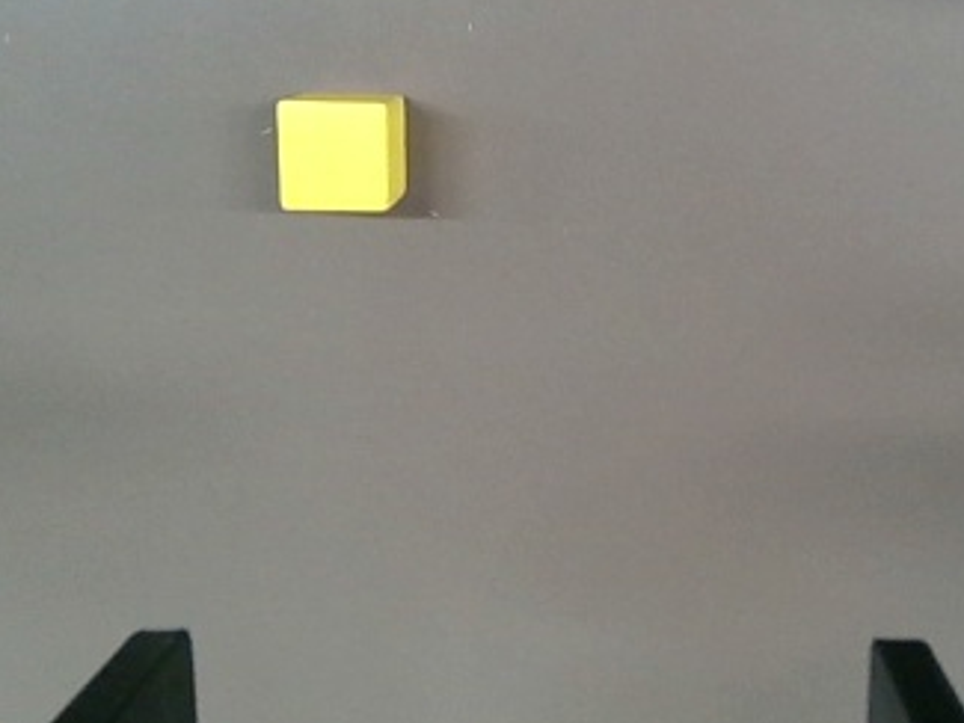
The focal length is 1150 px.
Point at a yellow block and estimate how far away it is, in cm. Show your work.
Position in the image: (345, 143)
Endpoints: (280, 154), (404, 154)
Span in pixels = 404 - 280 = 124 px
Actual span ≈ 5.4 cm
Distance = focal length × actual span / span in pixels = 1150 × 5.4 / 124 = 50.1 cm
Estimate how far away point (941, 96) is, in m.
0.561
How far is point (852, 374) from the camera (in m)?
0.590
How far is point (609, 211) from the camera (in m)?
0.571
